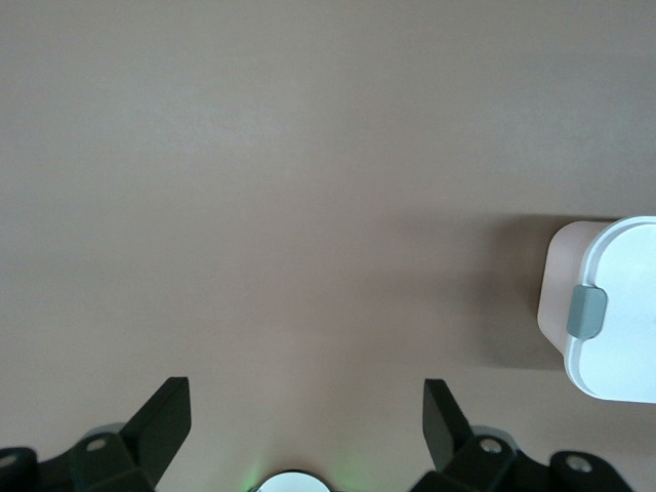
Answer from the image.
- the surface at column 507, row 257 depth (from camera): 0.624 m
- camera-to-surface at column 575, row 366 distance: 0.497 m
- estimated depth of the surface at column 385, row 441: 0.696 m
